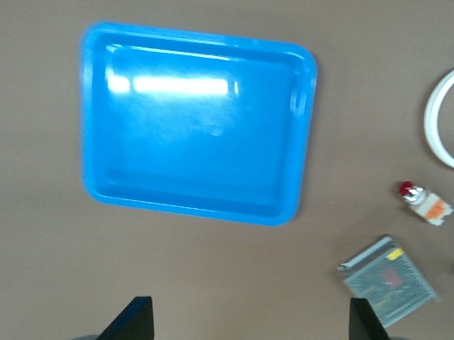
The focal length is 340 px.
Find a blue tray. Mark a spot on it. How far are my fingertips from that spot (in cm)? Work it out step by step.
Where the fingertips would meet: pixel (251, 316), depth ≈ 16.4 cm
Blue tray: pixel (197, 117), depth ≈ 51.0 cm
Forward = object depth − fingertip depth = 51.0 − 16.4 = 34.6 cm
Right of the fingertips ≈ -10.4 cm
Down from the fingertips ≈ -17.2 cm
Total distance = √(forward² + right² + down²) = √(34.6² + (-10.4)² + (-17.2)²) = 40.0 cm
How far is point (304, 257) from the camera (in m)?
0.557
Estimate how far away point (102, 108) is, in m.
0.505
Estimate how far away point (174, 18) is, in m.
0.479
